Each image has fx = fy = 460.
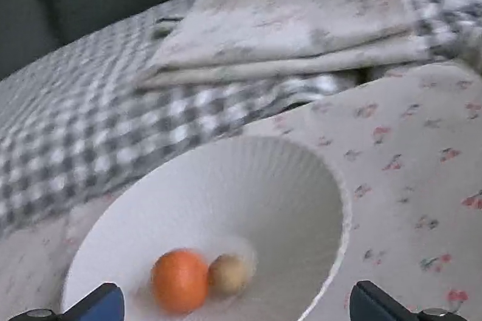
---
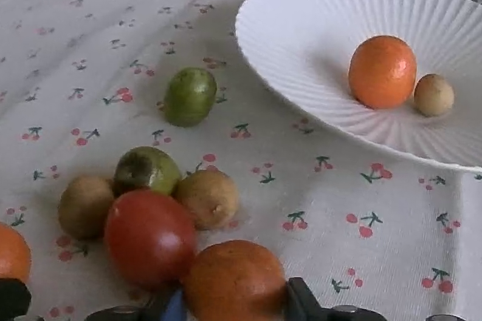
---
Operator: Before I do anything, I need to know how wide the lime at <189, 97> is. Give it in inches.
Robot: 1.1
